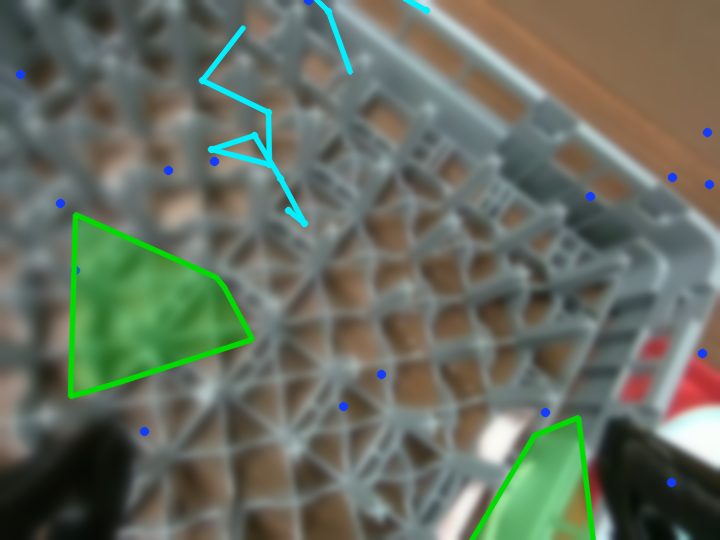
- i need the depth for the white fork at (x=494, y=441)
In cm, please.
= 32.8
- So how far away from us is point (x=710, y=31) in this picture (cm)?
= 51.5
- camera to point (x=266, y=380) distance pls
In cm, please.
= 32.0
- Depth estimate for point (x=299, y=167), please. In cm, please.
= 35.2
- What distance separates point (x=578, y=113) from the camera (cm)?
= 45.7
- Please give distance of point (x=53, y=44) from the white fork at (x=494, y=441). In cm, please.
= 37.2
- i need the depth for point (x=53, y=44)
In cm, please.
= 28.7
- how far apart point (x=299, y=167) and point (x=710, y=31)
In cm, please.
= 48.7
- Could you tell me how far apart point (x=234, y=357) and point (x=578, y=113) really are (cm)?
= 38.0
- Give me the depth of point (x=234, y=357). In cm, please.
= 32.6
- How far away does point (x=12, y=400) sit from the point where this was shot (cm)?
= 29.8
